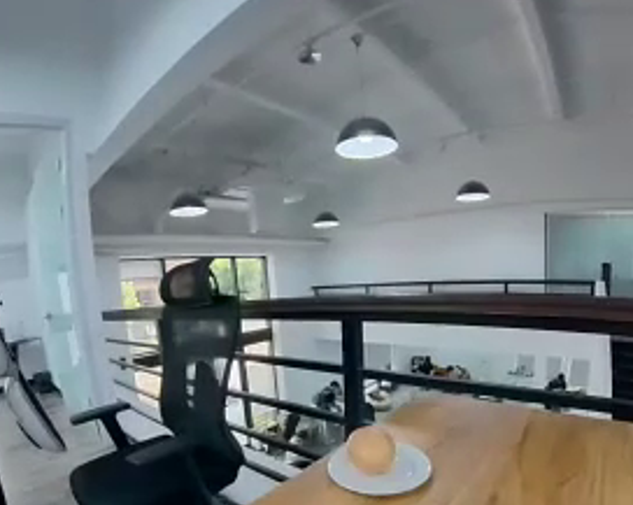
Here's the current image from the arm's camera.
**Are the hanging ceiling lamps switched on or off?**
The hanging lamps are switched on.

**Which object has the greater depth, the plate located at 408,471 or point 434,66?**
point 434,66

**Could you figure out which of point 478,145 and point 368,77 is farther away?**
point 478,145

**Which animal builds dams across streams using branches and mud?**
The beaver

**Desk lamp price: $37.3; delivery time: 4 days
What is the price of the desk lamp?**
The desk lamp costs $37.3.

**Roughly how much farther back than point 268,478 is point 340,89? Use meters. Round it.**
3.5

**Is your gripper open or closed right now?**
I can't tell, because my gripper isn't visible in this view.

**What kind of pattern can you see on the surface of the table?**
The table has a natural wood grain pattern.

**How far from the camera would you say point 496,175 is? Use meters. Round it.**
6.0

